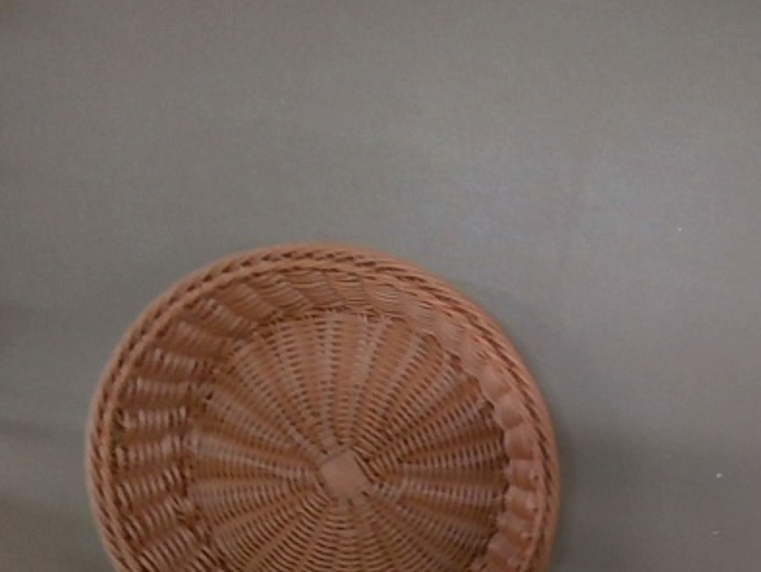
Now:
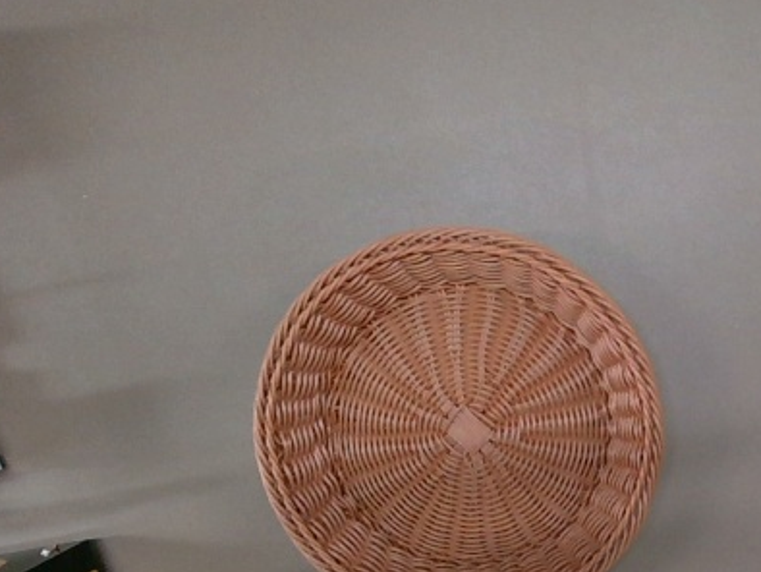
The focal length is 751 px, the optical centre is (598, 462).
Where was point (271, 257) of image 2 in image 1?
[187, 214]
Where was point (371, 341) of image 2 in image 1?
[269, 342]
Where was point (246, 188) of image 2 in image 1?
[182, 130]
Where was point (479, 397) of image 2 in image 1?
[368, 443]
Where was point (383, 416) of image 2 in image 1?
[255, 427]
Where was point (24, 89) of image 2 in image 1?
out of view
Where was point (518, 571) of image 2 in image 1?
out of view
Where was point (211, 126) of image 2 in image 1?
[164, 49]
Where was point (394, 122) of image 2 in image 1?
[372, 119]
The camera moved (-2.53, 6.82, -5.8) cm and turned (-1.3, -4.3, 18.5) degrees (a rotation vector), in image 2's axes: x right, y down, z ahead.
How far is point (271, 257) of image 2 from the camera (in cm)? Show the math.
Same point in image 1: (187, 214)
Lens distortion: small
With the camera's turn undone = (187, 214) rotated by (1.3, 4.3, -18.5) degrees = (198, 336)
Disparity in y = 336 - 257 = 79 px
Pixels from centre = 336 - 462 = -126 px
Depth = (focal length × move down - pixels from centre × move ahead) / disparity = (751 × 6.82 - (-126) × (-5.8)) / 79 = (5121.82 - 730.8) / 79 = 4391.02 / 79 = 55.6 cm
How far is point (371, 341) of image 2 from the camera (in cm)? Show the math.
Same point in image 1: (269, 342)
Lens distortion: small
With the camera's turn undone = (269, 342) rotated by (1.3, 4.3, -18.5) degrees = (310, 427)
Disparity in y = 427 - 341 = 86 px
Pixels from centre = 427 - 462 = -35 px
Depth = (focal length × move down - pixels from centre × move ahead) / disparity = (751 × 6.82 - (-35) × (-5.8)) / 86 = (5121.82 - 203) / 86 = 4918.82 / 86 = 57.2 cm
